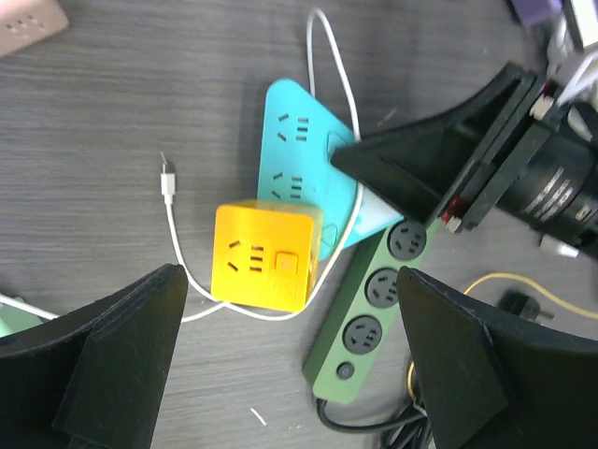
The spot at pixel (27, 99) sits 0.247 m from the camera.
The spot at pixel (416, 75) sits 0.315 m from the camera.
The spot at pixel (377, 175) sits 0.242 m from the camera.
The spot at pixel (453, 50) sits 0.320 m from the camera.
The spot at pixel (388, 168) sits 0.237 m from the camera.
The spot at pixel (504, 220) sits 0.368 m from the camera.
